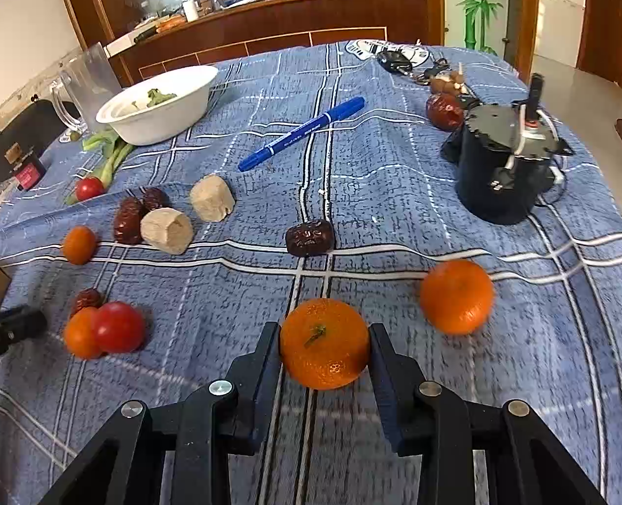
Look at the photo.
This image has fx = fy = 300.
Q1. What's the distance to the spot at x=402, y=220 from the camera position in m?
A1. about 0.167 meters

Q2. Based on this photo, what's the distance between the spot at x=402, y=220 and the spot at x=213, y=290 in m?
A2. about 0.115 meters

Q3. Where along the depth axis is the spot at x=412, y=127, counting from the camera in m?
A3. about 0.226 meters

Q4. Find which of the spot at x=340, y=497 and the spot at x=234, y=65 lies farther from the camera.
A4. the spot at x=234, y=65

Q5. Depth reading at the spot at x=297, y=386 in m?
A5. about 0.125 meters

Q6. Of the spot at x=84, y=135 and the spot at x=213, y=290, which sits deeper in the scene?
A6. the spot at x=84, y=135

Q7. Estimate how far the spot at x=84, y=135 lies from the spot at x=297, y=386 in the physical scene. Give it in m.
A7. about 0.584 meters

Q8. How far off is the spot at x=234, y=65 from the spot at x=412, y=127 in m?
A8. about 0.343 meters

